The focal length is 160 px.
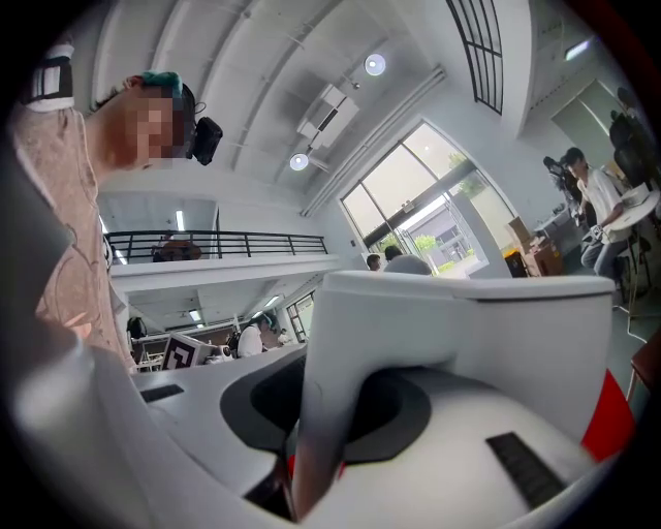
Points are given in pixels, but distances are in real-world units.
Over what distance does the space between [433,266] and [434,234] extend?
72.7cm

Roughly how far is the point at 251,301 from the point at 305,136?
14.809ft

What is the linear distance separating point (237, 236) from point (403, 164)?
416.4 cm

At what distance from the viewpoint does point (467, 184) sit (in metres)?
2.31

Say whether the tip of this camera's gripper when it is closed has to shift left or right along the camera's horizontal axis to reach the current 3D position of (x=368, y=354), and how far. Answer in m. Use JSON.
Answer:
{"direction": "right", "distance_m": 0.024}

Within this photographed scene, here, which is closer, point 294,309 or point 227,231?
point 227,231

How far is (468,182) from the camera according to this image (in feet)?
7.50

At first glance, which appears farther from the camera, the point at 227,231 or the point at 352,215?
the point at 352,215

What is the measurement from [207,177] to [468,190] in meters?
5.92

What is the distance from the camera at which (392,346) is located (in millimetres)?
64

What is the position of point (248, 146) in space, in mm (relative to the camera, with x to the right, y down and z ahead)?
(-2005, -2835, 2955)

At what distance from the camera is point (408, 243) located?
347.9 centimetres

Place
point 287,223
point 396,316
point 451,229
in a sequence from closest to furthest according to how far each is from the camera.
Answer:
point 396,316 < point 451,229 < point 287,223

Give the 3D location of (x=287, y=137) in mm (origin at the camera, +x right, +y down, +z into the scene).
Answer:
(-1094, -3130, 3171)

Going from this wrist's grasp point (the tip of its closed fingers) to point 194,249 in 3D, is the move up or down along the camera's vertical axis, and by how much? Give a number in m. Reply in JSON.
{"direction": "up", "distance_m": 0.325}

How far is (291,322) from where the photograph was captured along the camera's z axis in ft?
18.01

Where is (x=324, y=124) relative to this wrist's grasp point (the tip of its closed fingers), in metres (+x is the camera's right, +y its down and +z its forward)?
(-0.123, -2.680, 2.246)

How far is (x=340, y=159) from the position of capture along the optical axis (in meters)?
3.65

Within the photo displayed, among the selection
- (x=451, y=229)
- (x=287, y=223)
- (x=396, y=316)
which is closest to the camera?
(x=396, y=316)

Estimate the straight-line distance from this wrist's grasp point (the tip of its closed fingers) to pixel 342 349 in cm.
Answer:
4.6

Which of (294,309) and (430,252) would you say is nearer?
(430,252)

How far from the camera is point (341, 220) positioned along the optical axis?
412.0 cm

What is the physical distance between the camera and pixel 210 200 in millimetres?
3109

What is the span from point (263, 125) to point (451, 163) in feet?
13.64

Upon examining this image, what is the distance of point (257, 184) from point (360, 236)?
323.3cm

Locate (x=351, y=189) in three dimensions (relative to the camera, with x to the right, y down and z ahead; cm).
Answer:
(57.3, -213.2, 419.5)

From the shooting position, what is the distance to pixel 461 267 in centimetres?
274.4
